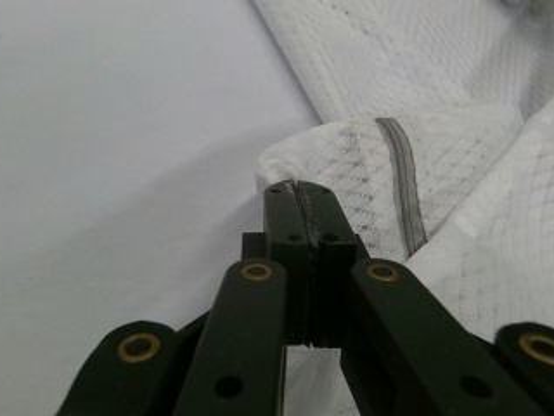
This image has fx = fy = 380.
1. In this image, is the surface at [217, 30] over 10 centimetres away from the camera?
yes
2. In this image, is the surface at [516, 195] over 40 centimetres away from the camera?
no
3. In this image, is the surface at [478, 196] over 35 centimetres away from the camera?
no
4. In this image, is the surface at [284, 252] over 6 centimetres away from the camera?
yes
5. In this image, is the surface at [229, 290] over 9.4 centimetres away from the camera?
no
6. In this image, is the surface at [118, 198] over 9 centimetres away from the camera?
yes
